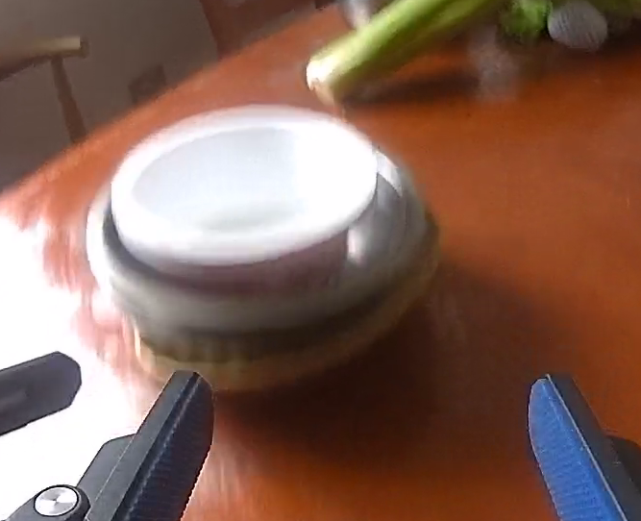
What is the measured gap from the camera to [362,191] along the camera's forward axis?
8.80 inches

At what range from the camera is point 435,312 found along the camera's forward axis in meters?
0.287

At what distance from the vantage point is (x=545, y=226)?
1.075 feet

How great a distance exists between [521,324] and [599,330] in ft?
0.127

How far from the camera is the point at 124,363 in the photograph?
0.944ft

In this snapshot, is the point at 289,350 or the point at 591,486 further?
the point at 289,350

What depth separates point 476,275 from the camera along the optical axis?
304mm

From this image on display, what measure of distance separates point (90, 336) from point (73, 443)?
0.230 feet

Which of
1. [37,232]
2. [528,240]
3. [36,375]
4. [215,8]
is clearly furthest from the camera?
[215,8]

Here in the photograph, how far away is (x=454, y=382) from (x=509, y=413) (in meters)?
0.030

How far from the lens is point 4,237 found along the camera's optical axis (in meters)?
0.396

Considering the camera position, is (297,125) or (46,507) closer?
(46,507)

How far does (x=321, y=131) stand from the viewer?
267mm

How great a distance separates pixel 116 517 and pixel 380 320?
0.152 meters

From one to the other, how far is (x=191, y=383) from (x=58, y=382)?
0.058 meters

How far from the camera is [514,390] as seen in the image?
24.5 cm

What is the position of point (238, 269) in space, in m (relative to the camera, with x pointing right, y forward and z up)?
(-0.028, 0.202, -0.003)

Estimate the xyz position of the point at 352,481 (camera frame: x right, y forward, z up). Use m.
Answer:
(0.011, 0.223, -0.087)

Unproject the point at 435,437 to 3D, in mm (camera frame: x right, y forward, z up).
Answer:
(46, 233, -73)

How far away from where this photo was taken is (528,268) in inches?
11.92

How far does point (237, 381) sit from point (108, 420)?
0.088 metres

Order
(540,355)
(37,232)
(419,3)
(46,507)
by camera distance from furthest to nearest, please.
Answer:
(419,3)
(37,232)
(540,355)
(46,507)

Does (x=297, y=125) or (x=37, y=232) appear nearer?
(x=297, y=125)
